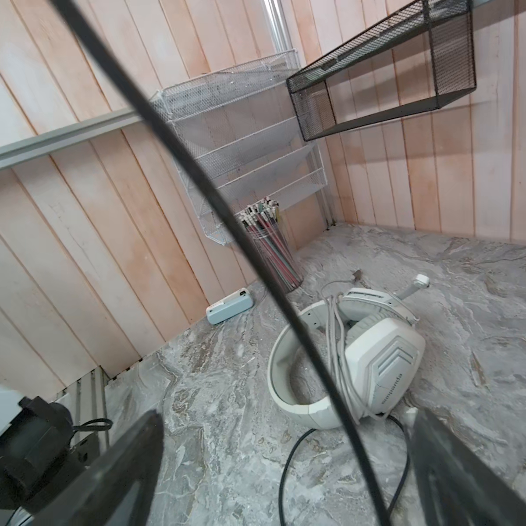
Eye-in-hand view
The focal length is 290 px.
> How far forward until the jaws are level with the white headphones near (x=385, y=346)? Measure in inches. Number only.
6.9
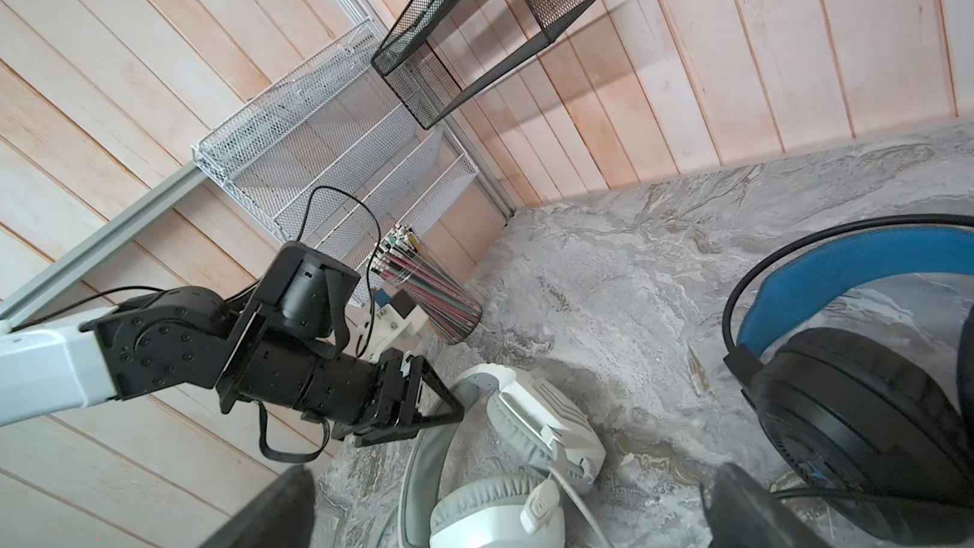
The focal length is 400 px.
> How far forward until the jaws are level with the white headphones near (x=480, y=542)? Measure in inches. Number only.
4.0
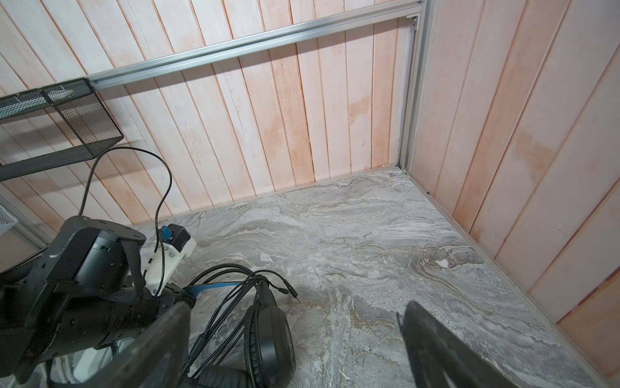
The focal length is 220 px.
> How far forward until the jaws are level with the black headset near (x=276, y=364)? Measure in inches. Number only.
2.8
